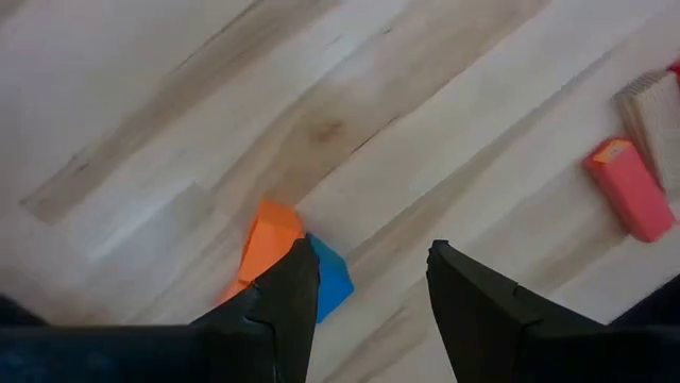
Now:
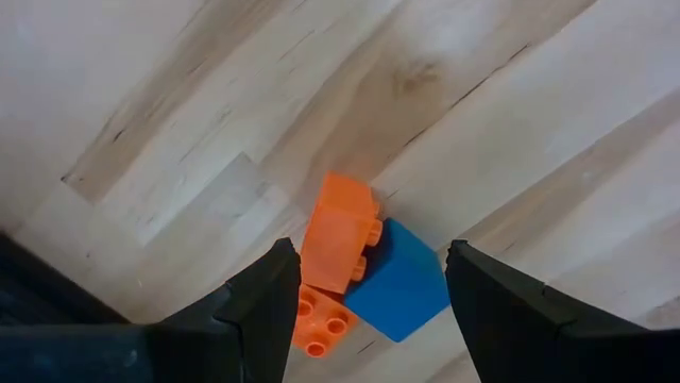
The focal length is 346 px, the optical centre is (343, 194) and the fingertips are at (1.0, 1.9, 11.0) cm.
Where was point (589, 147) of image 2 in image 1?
[444, 179]
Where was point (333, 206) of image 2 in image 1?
[269, 223]
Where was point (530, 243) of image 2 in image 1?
[410, 247]
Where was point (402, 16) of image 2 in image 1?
[322, 87]
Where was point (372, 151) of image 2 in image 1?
[295, 183]
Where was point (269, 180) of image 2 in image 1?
[214, 205]
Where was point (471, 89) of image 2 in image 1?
[367, 139]
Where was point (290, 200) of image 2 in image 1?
[230, 221]
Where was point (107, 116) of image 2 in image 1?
[73, 153]
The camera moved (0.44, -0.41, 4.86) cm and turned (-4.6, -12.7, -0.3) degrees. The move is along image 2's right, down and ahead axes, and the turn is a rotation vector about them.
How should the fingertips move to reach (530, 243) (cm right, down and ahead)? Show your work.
Same point in image 1: (410, 247)
Lens distortion: small
Without the rotation = (410, 247) rotated by (4.6, 12.7, 0.3) degrees = (493, 222)
Parallax in x = 493 - 530 = -37 px
Pixels from centre = 493 - 343 = 150 px
Depth = (focal length · move right - pixels from centre · move ahead) / parallax = (346 · 0.44 - 150 · 4.86) / (-37) = (152.24 - 729) / (-37) = -576.76 / (-37) = 15.6 cm
Right of the camera ≈ 8.6 cm
Down from the camera ≈ 2.2 cm
Offset = (right, down, depth) - fingertips = (8.6, 2.2, 15.6) - (1.0, 1.9, 11.0) = (7.6, 0.3, 4.6) cm
Between the fingers? no
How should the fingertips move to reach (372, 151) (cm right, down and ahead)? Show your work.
Same point in image 1: (295, 183)
Lens distortion: small
Without the rotation = (295, 183) rotated by (4.6, 12.7, 0.3) degrees = (372, 155)
Parallax in y = 155 - 151 = 4 px, too small to triangulate
Estimated depth ≈ 13.5 cm
Right of the camera = (x - centre x) · depth / focal length = (372 - 343) · 13.5 / 346 = 1.1 cm
Down from the camera = (y - centre y) · depth / focal length = (151 - 194) · 13.5 / 346 = -1.7 cm
Offset = (right, down, depth) - fingertips = (1.1, -1.7, 13.5) - (1.0, 1.9, 11.0) = (0.1, -3.6, 2.5) cm
Between the fingers? no
